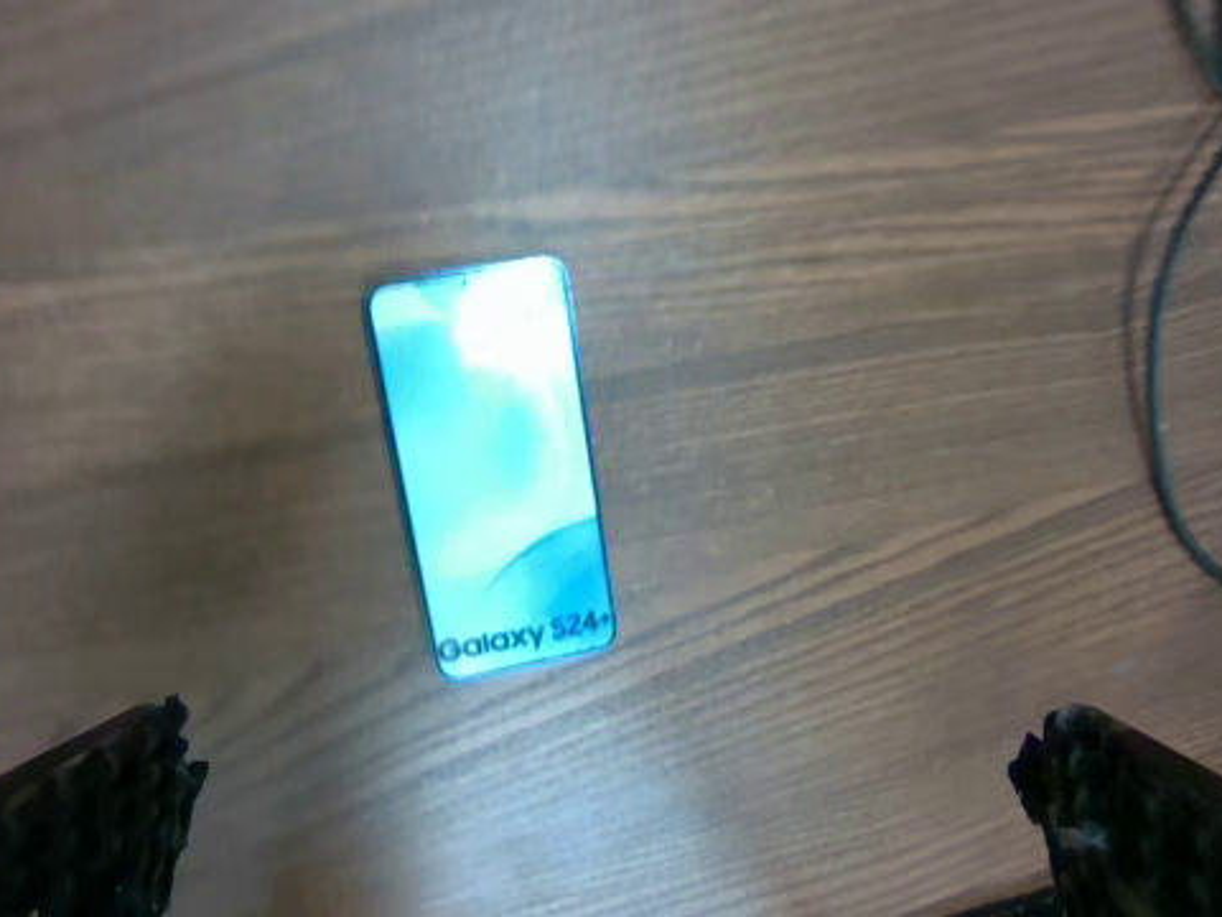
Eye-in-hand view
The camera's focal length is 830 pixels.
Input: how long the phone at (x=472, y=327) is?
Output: about 15.8 centimeters
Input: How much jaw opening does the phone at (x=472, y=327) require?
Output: about 7.4 centimeters
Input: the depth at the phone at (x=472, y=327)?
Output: about 30.7 centimeters
